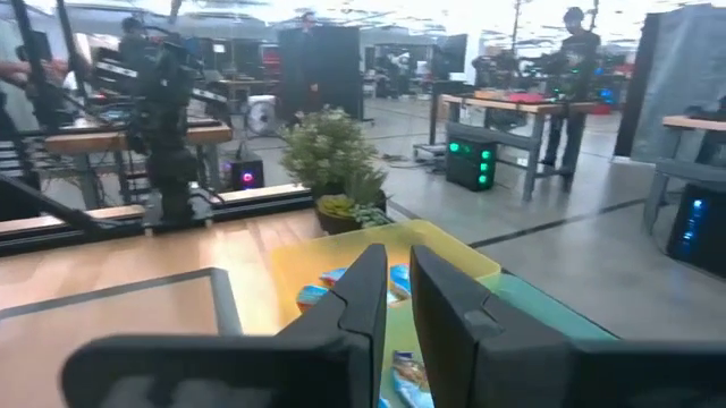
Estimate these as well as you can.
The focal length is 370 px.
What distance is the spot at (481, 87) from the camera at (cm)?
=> Maybe 488.3 centimeters.
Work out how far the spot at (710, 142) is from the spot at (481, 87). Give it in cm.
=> Somewhere around 245.5 centimeters.
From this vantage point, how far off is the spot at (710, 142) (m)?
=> Maybe 3.260 meters.
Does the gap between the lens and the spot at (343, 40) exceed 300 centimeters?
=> yep
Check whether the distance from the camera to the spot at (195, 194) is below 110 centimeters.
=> yep
